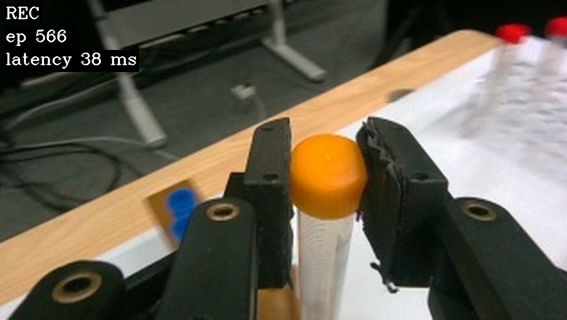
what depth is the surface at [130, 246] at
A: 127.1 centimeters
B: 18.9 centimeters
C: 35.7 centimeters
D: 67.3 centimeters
C: 35.7 centimeters
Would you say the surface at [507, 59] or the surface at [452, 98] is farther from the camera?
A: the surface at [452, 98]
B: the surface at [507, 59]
A: the surface at [452, 98]
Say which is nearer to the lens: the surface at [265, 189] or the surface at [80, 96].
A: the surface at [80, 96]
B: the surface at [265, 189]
B: the surface at [265, 189]
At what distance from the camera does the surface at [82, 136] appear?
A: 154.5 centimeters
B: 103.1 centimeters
A: 154.5 centimeters
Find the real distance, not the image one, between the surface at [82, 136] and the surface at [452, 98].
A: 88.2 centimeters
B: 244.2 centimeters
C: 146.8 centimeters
C: 146.8 centimeters
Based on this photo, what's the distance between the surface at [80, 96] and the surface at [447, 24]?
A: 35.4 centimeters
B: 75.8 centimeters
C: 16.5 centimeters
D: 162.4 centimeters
D: 162.4 centimeters
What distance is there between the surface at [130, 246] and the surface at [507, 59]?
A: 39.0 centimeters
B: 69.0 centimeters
A: 39.0 centimeters
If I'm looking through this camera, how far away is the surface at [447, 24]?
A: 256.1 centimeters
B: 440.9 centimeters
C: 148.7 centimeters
C: 148.7 centimeters
